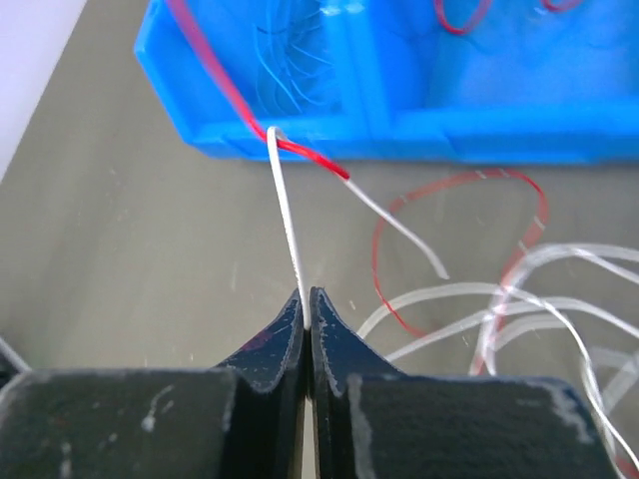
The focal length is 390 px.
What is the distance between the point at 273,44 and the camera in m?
0.350

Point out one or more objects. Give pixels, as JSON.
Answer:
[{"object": "white cable", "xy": [285, 200]}, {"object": "red strand", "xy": [300, 152]}]

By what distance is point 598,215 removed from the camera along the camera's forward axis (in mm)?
212

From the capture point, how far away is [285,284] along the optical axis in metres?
0.291

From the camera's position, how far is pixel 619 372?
0.629 feet

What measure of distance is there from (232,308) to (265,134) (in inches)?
5.37

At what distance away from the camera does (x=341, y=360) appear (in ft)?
0.267

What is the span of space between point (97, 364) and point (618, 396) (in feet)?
1.290

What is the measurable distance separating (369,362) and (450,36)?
10.68 inches

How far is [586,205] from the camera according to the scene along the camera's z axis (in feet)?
0.709

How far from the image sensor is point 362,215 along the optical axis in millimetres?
278

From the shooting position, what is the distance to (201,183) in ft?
1.175

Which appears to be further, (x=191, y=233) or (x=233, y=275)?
(x=191, y=233)

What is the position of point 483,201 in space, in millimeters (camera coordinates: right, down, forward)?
(102, -26, 242)

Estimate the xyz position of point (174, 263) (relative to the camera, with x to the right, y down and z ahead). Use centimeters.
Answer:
(-12.9, 1.9, 34.8)

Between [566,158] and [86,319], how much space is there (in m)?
0.418

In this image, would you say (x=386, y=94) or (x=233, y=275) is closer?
(x=386, y=94)
